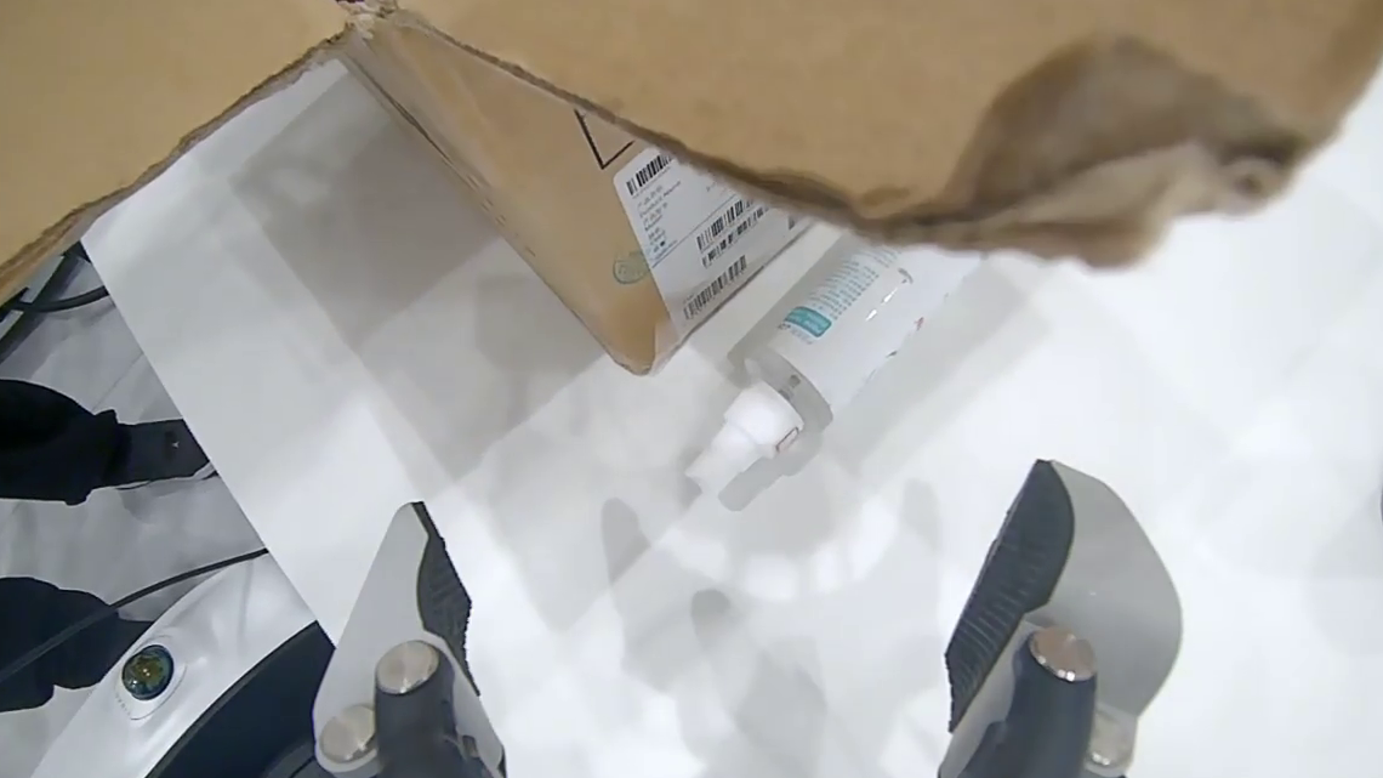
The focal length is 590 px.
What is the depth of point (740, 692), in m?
0.219
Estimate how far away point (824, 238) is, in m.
0.253
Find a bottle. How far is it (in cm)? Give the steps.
Pixel: (865, 299)
Endpoints: (783, 319), (859, 390)
Span in the image = sqrt((859 - 783)^2 + (390 - 319)^2) = 104 px
True span: about 3.7 cm
Distance from the camera = focal length * true span / span in the image = 590 * 3.7 / 104 = 21.0 cm
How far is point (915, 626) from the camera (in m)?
0.217
